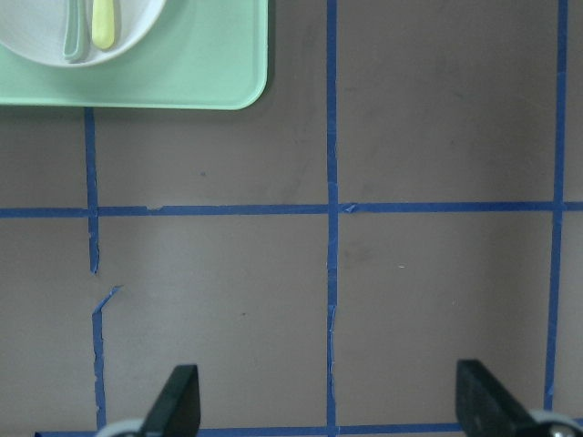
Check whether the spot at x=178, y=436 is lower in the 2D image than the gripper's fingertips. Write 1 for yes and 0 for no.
1
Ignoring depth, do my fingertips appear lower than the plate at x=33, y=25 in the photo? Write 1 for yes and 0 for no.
1
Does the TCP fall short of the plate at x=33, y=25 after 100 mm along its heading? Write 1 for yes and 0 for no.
1
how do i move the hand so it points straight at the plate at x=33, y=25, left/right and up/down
Left by 267 mm / up by 220 mm
